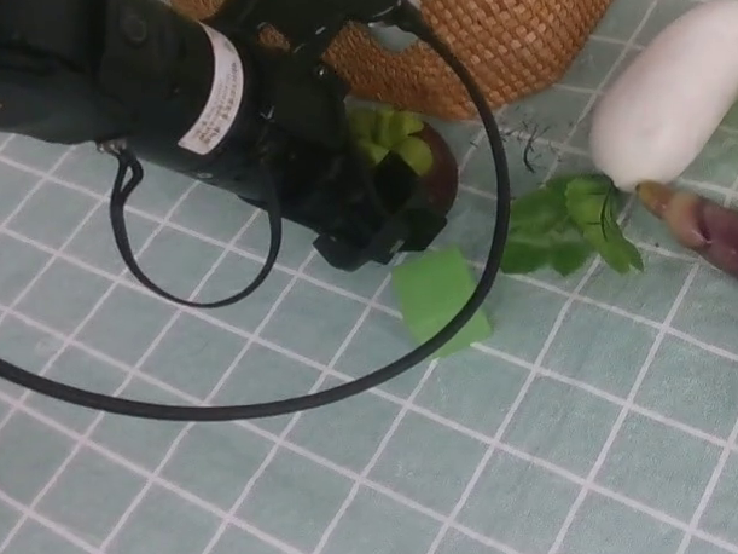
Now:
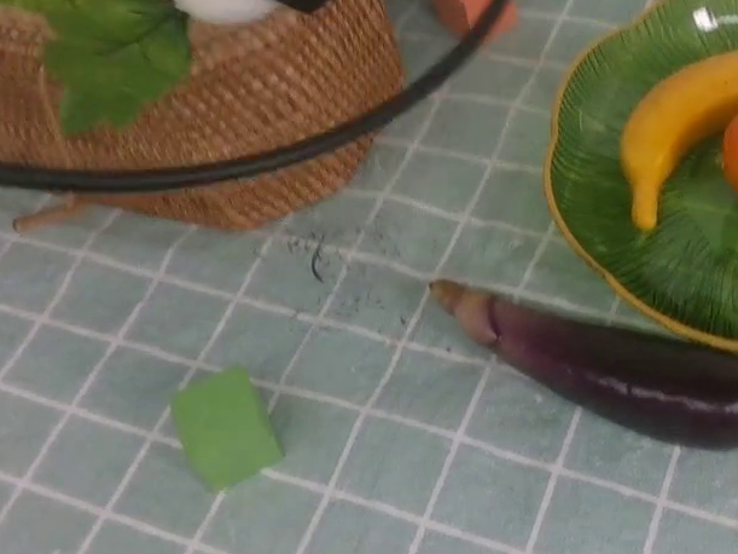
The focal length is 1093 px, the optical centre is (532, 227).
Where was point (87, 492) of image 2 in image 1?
[311, 350]
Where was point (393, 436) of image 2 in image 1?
[599, 322]
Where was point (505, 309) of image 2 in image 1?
[715, 213]
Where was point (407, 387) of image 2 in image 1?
[614, 278]
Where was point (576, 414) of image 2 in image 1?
out of view
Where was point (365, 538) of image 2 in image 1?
[569, 416]
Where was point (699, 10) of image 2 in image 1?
out of view
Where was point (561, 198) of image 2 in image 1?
out of view
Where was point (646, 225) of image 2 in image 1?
out of view
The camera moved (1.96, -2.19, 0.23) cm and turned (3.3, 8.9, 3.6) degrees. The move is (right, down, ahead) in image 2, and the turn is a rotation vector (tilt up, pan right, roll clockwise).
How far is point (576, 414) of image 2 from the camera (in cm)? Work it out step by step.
Match in image 1: out of view, so can't triangulate
Depth by eye ≈ 50.6 cm
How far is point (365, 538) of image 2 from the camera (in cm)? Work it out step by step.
Match in image 1: (569, 416)
Lens distortion: small
Corrected for the turn = (569, 416) rotated by (-3.3, -8.9, -3.6) degrees = (412, 486)
Disparity in y = 486 − 538 = -52 px
Pixels from centre = 486 − 227 = 259 px
Depth = (focal length × move down − pixels from centre × move ahead) ÷ disparity = (1093 × (-2.19) − 259 × 0.23) ÷ (-52) = (-2393.67 − 59.57) ÷ (-52) = -2453.24 ÷ (-52) = 47.2 cm
